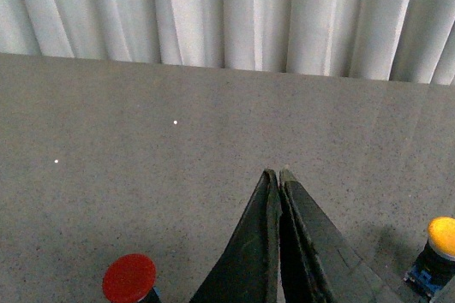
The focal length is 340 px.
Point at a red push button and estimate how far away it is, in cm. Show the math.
Pixel: (129, 278)
Edges: (103, 281), (154, 281)
Size in pixels = 154 - 103 = 51 px
Actual size ≈ 3.4 cm
Distance = focal length · actual size / size in pixels = 340 · 3.4 / 51 = 22.7 cm
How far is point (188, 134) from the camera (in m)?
0.526
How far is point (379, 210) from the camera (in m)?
0.397
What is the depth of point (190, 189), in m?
0.424
